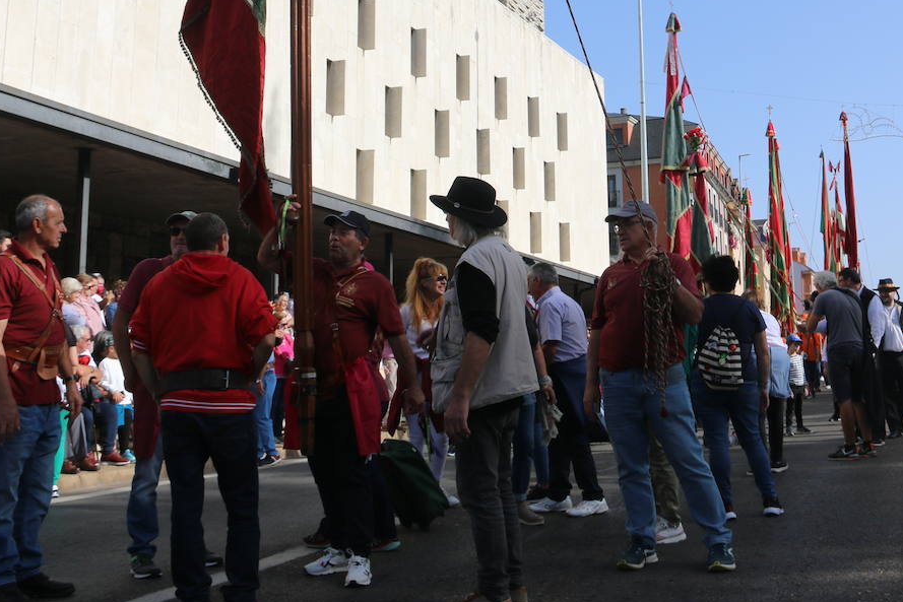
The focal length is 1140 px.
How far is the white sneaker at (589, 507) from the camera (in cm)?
810.2
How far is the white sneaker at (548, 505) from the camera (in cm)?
843.8
